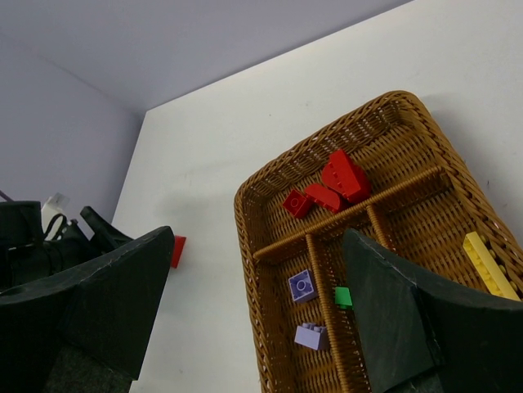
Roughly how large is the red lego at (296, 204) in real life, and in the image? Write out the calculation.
True span ≈ 3.8 cm
Endpoints: (287, 196), (306, 212)
Span in pixels = √((306 - 287)² + (212 - 196)²) = 25 px
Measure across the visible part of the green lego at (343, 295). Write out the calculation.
True span ≈ 2.3 cm
Endpoints: (343, 287), (343, 308)
Span in pixels = 308 - 287 = 21 px
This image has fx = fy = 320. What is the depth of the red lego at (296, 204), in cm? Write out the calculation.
Distance from the camera = focal length · true span / span in pixels = 320 · 3.8 / 25 = 48.6 cm
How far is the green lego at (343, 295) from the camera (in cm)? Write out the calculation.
Distance from the camera = focal length · true span / span in pixels = 320 · 2.3 / 21 = 35.0 cm
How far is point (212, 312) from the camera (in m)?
0.529
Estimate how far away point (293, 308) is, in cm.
43.1
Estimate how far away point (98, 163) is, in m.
0.873
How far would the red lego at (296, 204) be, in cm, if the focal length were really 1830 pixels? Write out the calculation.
Distance from the camera = focal length · true span / span in pixels = 1830 · 3.8 / 25 = 278.2 cm
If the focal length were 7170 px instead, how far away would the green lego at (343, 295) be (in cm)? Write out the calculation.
Distance from the camera = focal length · true span / span in pixels = 7170 · 2.3 / 21 = 785.3 cm
